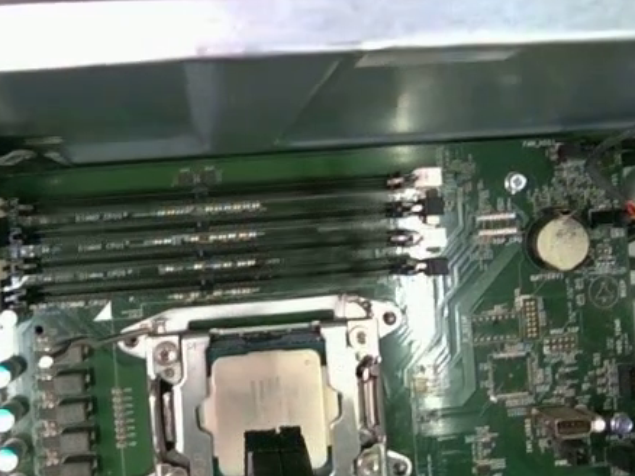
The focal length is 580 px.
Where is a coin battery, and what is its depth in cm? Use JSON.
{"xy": [558, 237], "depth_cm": 21.1}
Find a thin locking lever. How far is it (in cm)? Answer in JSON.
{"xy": [232, 315], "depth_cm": 20.6}
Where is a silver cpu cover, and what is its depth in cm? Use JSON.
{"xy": [368, 386], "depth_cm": 20.6}
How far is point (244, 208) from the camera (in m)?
0.207
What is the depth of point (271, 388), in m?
0.201
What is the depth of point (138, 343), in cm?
20.6
